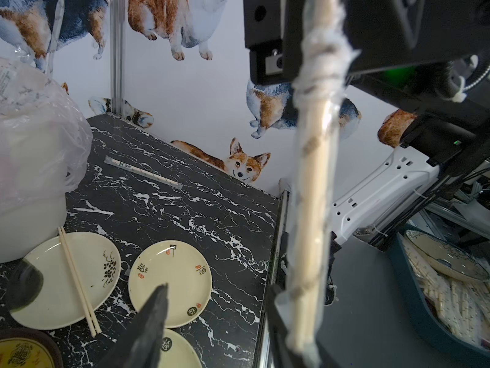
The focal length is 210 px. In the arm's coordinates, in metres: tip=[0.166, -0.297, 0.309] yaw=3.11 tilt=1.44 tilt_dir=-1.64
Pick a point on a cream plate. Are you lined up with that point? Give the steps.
Cream plate: at (171, 263)
Going straight down, the gripper lands at: (219, 296)
Gap right in the image ≈ -0.013 m
Gap up in the image ≈ 0.197 m
Image right, in the arm's axes = (cos(yaw), sin(yaw)) = (cos(3.11), sin(3.11)) = (-1.000, 0.032)
Image up, in the arm's axes = (-sin(yaw), cos(yaw)) = (-0.032, -1.000)
Move = gap right × image right + gap up × image up = -0.013 × (-1.000, 0.032) + 0.197 × (-0.032, -1.000) = (0.007, -0.197) m
New position = tip + move = (0.166, -0.297) + (0.007, -0.197) = (0.173, -0.494) m
Distance to move = √(0.007² + (-0.197)²) = 0.197 m
Lined up (within 0.02 m)? 0.197 ≥ 0.02, so no
